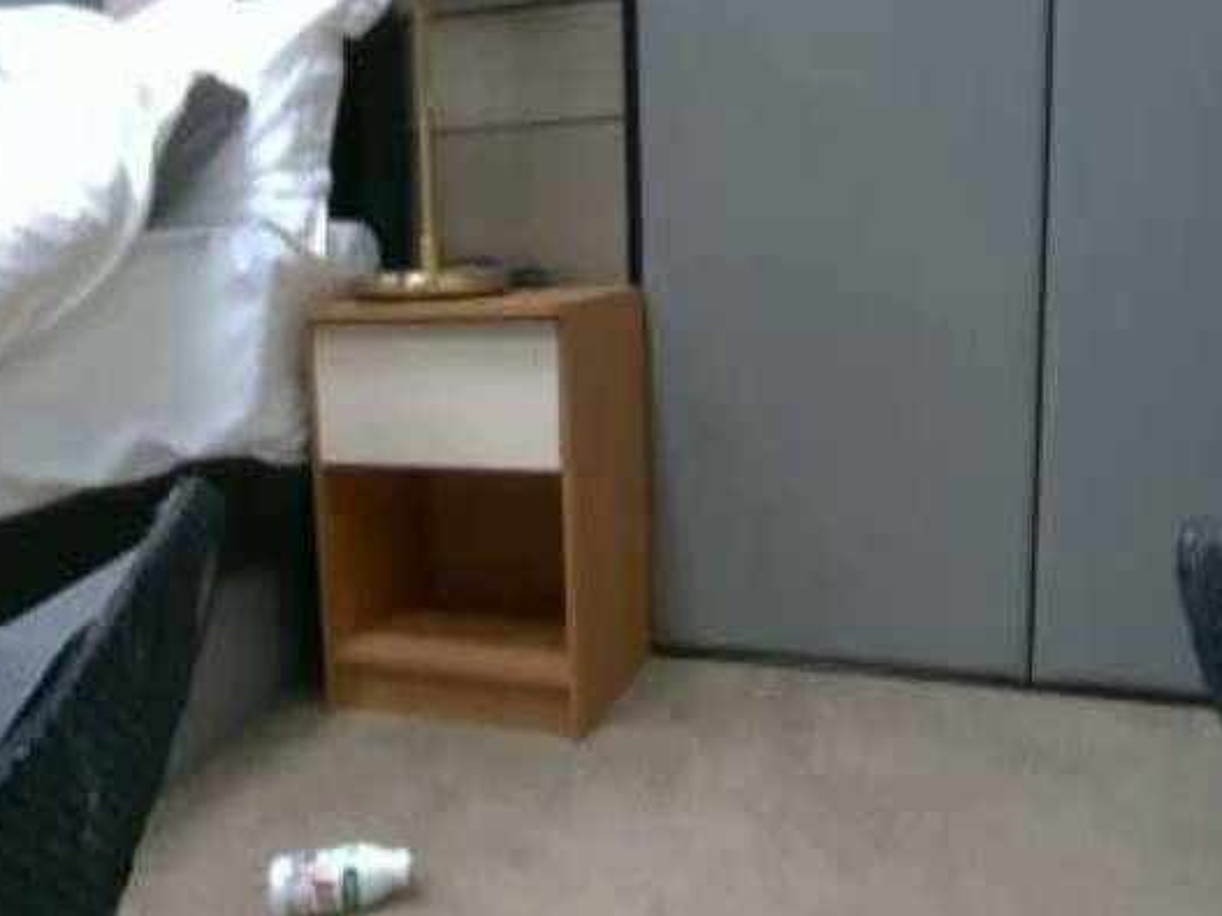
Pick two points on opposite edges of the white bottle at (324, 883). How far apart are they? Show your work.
Actual size ~ 13.3 cm
Endpoints: (269, 892), (411, 869)
Apparent size = sqrt((411 - 269)**2 + (892 - 869)**2) = 144 px
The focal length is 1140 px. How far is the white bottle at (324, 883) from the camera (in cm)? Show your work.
Distance = focal length * actual size / apparent size = 1140 * 13.3 / 144 = 105.3 cm
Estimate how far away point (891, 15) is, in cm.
144.7
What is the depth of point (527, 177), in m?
1.615
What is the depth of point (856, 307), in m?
1.527
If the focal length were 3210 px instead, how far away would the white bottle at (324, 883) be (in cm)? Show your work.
Distance = focal length * actual size / apparent size = 3210 * 13.3 / 144 = 296.5 cm
